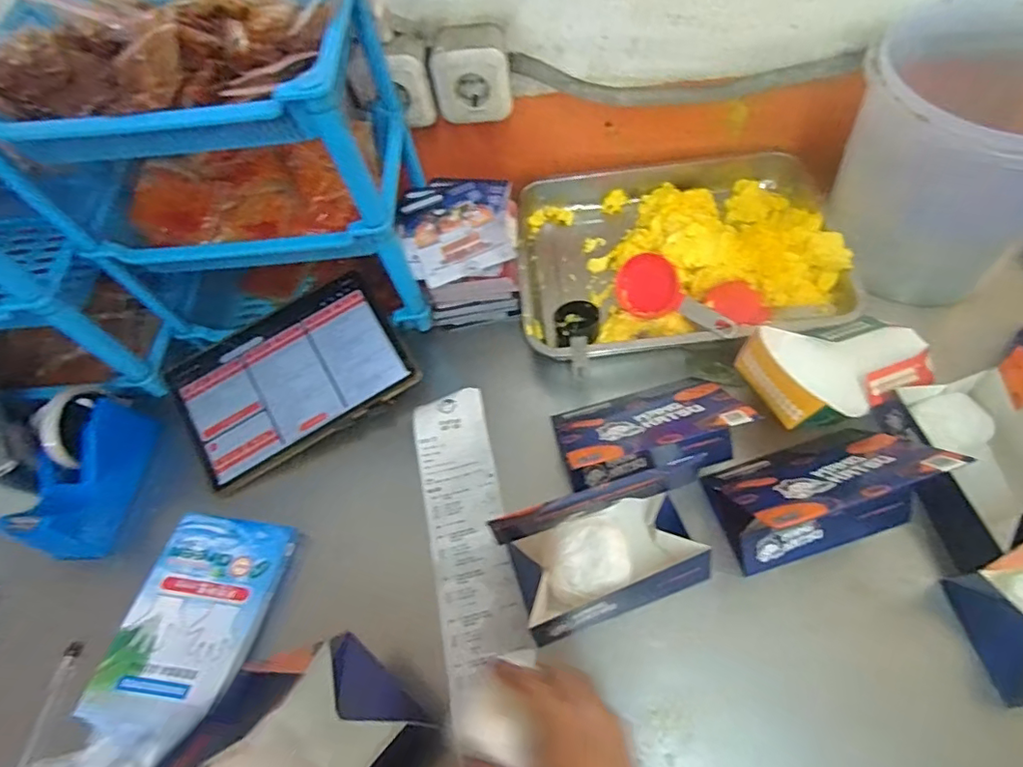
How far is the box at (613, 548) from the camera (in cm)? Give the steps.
Opposite edges: (528, 619), (711, 549)
Real size ≈ 16.9 cm
Apparent size = sqrt((711 - 528)^2 + (619 - 549)^2) = 196 px
Focal length ≈ 550 px
Distance = focal length * real size / apparent size = 550 * 16.9 / 196 = 47.4 cm
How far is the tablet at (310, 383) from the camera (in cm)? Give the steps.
Opposite edges: (192, 441), (391, 327)
Real size ≈ 26.4 cm
Apparent size = sqrt((391 - 192)^2 + (441 - 327)^2) = 229 px
Distance = focal length * real size / apparent size = 550 * 26.4 / 229 = 63.4 cm
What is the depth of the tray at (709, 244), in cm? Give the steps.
Opposite edges: (520, 294), (852, 253)
Real size ≈ 42.5 cm
Apparent size = sqrt((852 - 520)^2 + (294 - 253)^2) = 335 px
Distance = focal length * real size / apparent size = 550 * 42.5 / 335 = 69.8 cm
